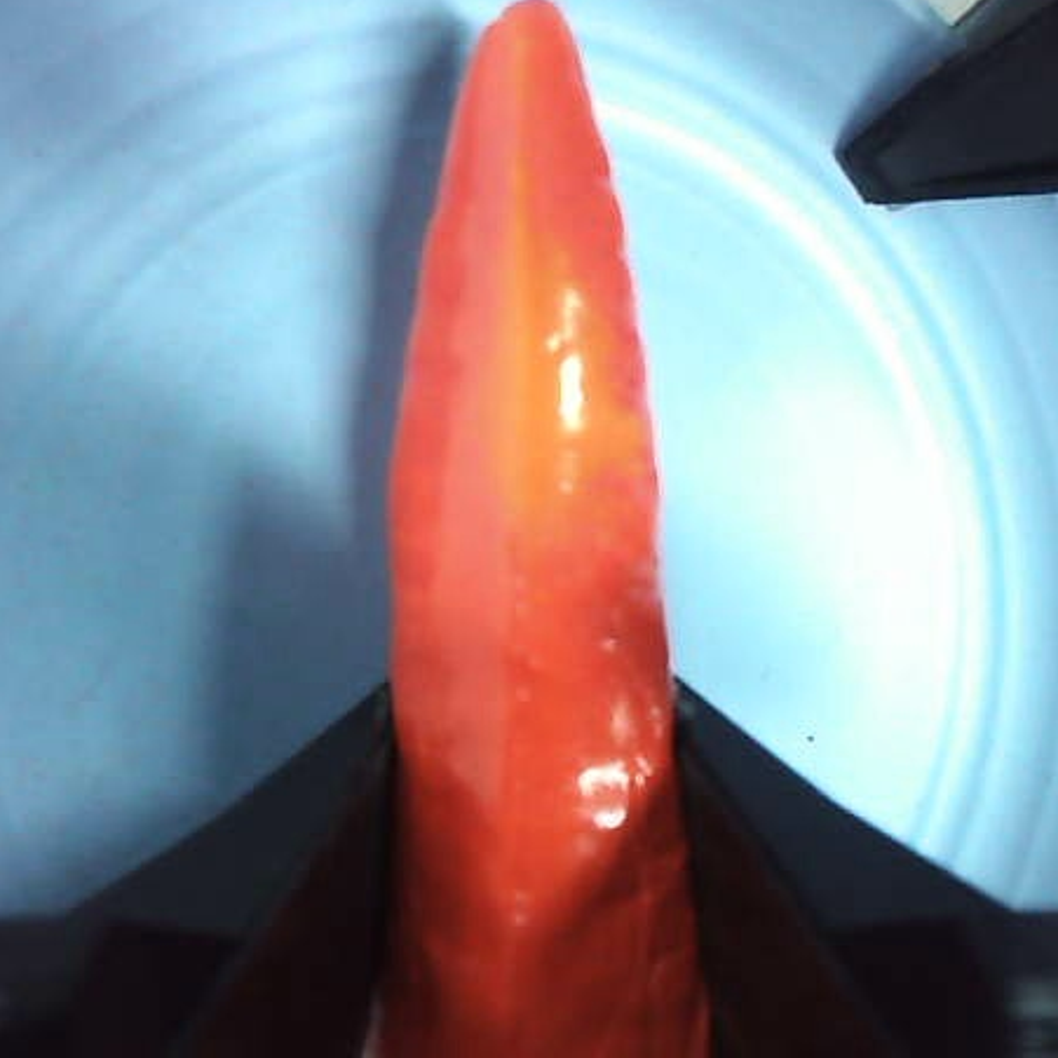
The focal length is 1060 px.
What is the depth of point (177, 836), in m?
0.142
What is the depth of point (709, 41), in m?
0.158
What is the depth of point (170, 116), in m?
0.136
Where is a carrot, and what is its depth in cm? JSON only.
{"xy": [536, 615], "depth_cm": 10.5}
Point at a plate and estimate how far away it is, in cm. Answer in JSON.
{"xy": [71, 521], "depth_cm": 13.8}
